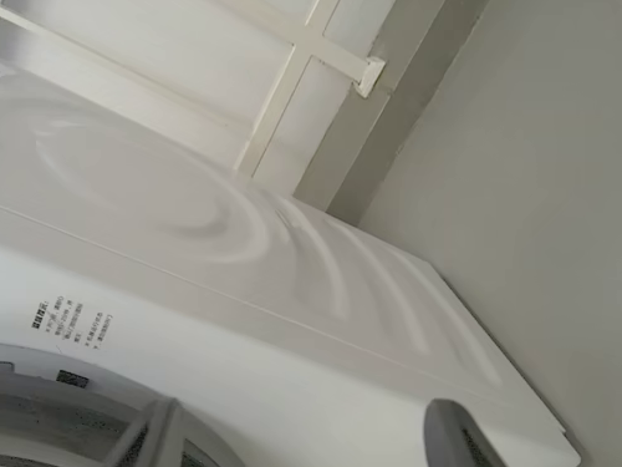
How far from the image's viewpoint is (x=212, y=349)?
1.358ft

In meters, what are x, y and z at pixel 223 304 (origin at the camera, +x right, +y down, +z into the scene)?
(-0.064, 0.052, 0.435)

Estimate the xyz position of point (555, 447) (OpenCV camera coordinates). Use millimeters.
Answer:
(213, 187, 519)

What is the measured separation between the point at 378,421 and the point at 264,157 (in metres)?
0.869

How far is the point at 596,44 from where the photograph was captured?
0.776 metres

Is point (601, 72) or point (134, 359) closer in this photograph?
point (134, 359)

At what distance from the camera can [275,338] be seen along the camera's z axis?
0.429 m

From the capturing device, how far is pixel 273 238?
1.986ft

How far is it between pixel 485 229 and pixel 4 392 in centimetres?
64.8

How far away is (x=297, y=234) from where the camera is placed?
0.660 m

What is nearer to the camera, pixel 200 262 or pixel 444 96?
pixel 200 262

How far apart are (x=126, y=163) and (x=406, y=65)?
2.119 ft

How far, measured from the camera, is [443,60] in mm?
1088

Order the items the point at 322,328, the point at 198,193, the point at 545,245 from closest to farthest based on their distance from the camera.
1. the point at 322,328
2. the point at 198,193
3. the point at 545,245

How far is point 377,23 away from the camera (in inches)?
49.78

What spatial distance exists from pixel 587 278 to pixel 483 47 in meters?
0.497

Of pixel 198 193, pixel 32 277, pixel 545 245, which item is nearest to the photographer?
pixel 32 277

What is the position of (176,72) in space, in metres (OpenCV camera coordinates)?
(-0.255, -0.298, 1.180)

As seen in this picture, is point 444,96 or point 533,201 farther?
point 444,96

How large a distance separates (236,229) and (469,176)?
45.7 centimetres

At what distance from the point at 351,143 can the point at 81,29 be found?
20.76 inches

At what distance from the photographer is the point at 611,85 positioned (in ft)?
2.380

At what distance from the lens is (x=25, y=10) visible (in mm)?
1093
